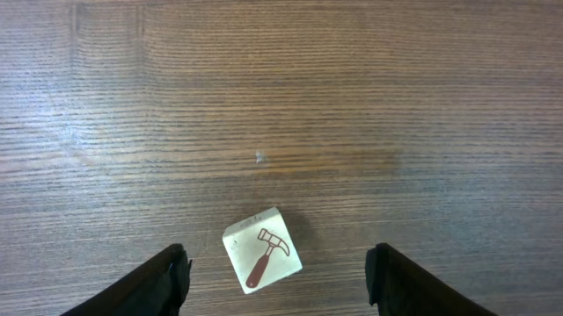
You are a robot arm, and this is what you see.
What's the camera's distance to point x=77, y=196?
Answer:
156 mm
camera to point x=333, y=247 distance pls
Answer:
169 mm
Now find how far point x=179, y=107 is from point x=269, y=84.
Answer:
54 mm
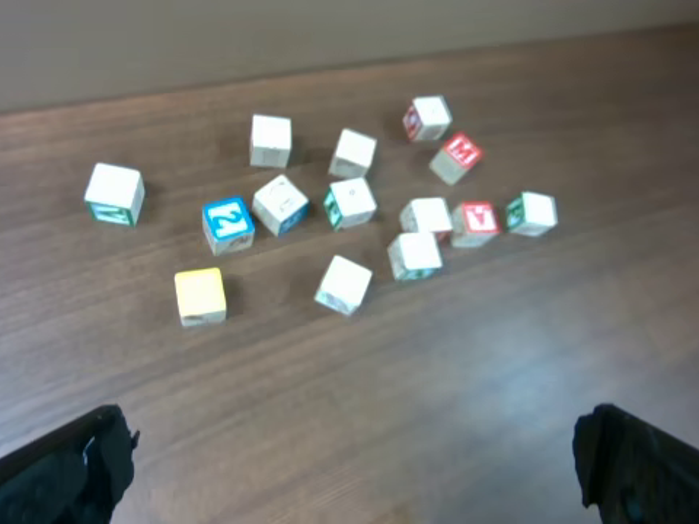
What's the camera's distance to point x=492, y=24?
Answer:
501 mm
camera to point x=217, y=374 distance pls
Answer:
327 mm
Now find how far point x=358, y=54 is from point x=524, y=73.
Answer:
202 mm
